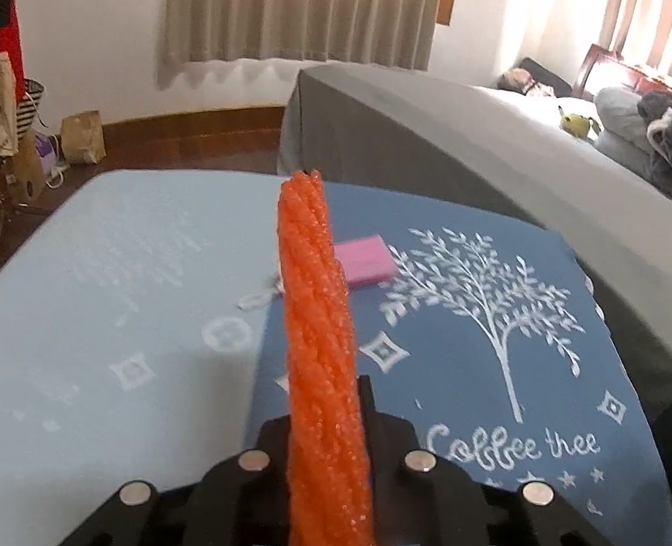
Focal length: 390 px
Question: Guess how far the cloth @ (82, 323) is from the lens. (Unit: m) Number only.
Answer: 0.233

Question: From where this photo was taken, how far away is the surface at (229, 357), in m? Number only.
Answer: 0.232

Question: Check whether the surface at (82, 15) lies at a greater depth than the surface at (24, 319). (Y/N)
Answer: Y

